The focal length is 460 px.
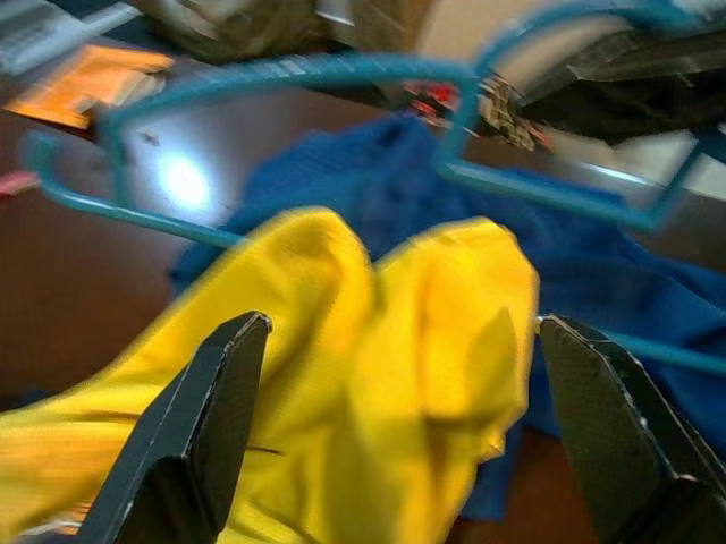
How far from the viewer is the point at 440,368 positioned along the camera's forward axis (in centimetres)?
14.2

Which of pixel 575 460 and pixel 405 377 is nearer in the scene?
pixel 575 460

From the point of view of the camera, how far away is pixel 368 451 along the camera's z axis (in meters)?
0.141

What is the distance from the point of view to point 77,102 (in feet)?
1.352

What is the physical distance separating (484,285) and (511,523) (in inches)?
3.98

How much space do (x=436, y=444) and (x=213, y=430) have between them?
0.089m

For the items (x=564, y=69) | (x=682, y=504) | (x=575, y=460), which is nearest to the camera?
(x=682, y=504)

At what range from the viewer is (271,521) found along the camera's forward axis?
159mm

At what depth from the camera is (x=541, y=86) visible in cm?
13.2

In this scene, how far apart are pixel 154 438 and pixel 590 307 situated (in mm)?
210

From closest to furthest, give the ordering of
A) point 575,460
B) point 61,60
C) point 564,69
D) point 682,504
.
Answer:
point 682,504
point 575,460
point 564,69
point 61,60

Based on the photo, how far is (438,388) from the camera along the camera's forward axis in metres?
0.140

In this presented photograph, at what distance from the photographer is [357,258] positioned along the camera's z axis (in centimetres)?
15.4

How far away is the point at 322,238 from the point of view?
15.5 centimetres

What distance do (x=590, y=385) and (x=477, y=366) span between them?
0.054m

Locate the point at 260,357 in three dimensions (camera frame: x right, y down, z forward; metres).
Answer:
(-0.024, 0.020, 0.106)

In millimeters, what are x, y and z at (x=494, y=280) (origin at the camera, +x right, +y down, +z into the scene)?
(41, 3, 143)

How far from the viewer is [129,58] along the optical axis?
1.451 feet

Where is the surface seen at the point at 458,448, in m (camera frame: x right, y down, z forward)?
(0.031, 0.057, 0.145)

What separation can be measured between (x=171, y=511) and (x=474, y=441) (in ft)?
0.331

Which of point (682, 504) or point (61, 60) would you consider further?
point (61, 60)

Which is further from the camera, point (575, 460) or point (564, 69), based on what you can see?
point (564, 69)

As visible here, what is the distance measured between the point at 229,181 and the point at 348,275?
0.204 metres
